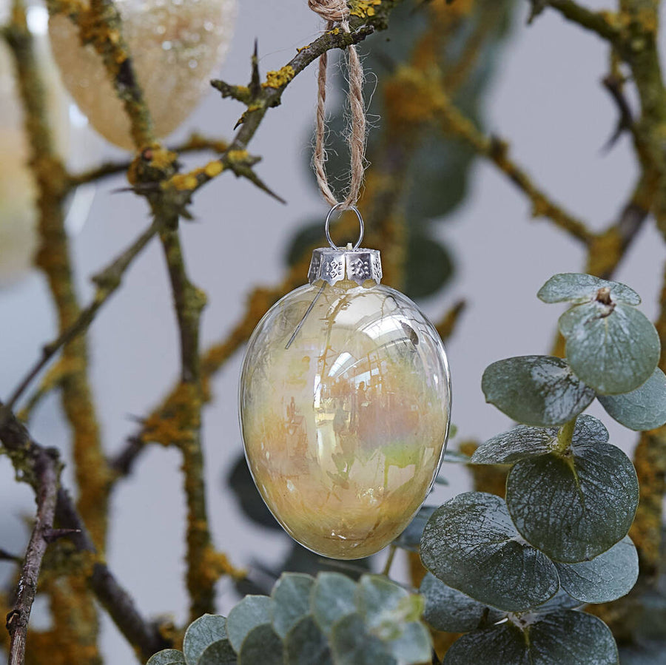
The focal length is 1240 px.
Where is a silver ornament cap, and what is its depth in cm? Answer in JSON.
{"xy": [345, 259], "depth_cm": 28.4}
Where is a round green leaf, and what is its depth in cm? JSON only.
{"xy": [485, 554], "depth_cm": 27.3}
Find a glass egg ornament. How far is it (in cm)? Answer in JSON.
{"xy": [345, 407], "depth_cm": 26.7}
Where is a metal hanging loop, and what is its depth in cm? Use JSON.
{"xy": [360, 223], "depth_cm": 31.1}
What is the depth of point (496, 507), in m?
0.28
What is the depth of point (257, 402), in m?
0.28
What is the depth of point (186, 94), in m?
0.40
